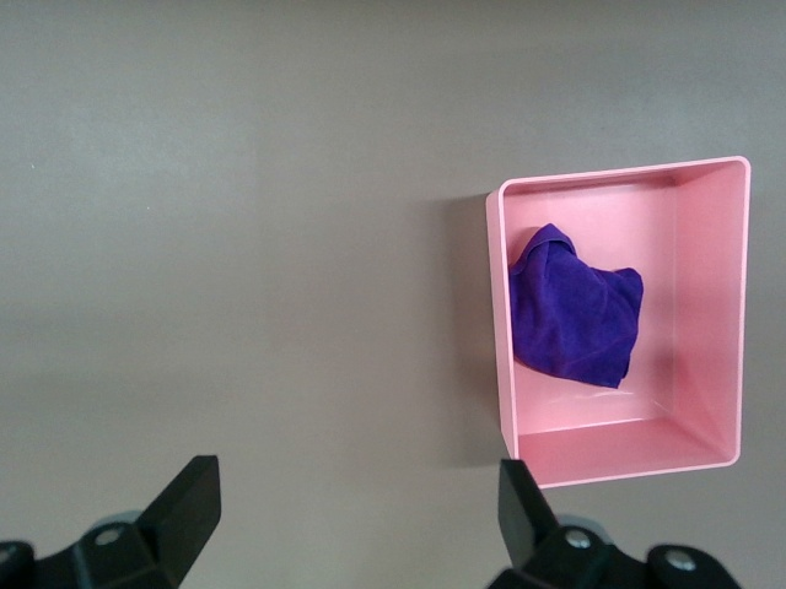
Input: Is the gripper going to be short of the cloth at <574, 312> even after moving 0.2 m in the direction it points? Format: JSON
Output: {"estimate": true}
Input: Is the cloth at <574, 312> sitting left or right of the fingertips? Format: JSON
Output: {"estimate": "right"}
